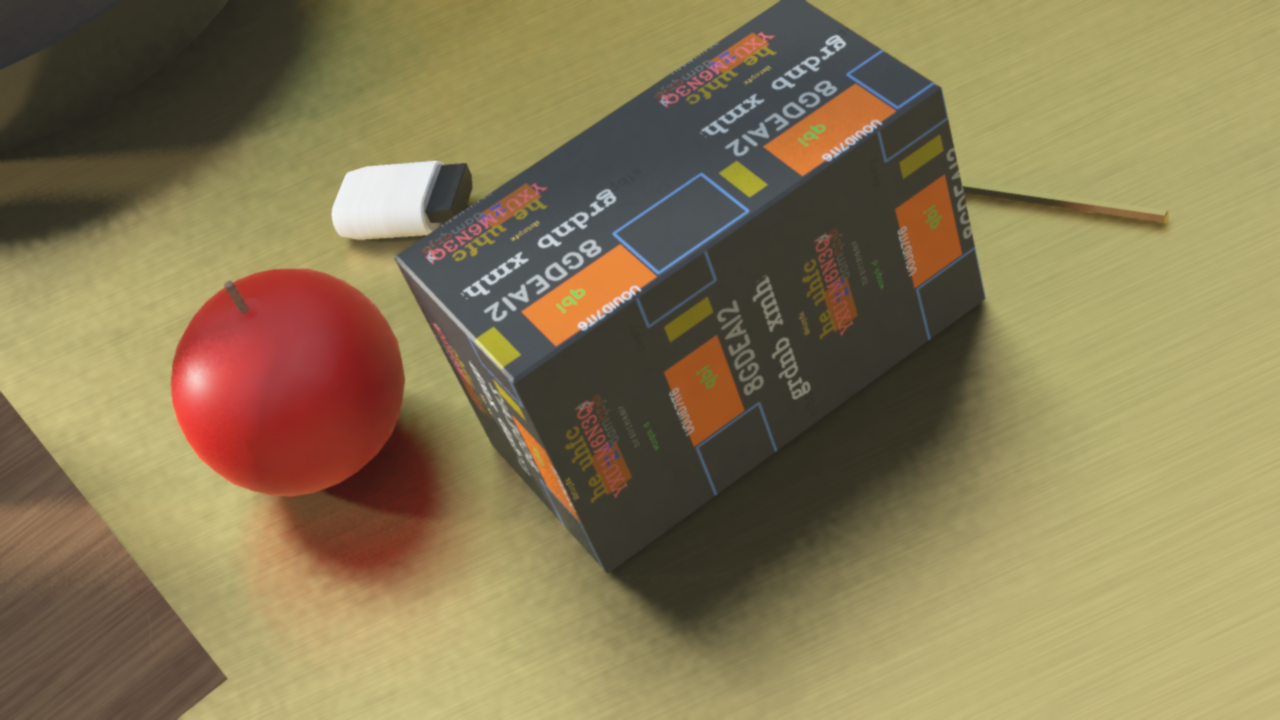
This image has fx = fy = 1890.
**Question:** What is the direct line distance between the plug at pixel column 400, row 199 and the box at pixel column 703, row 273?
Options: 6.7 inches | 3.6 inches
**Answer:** 6.7 inches

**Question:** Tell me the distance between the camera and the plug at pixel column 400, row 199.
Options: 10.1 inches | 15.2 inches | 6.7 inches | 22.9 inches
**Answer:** 22.9 inches

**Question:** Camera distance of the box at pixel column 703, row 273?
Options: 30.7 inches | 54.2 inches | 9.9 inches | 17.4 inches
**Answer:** 17.4 inches

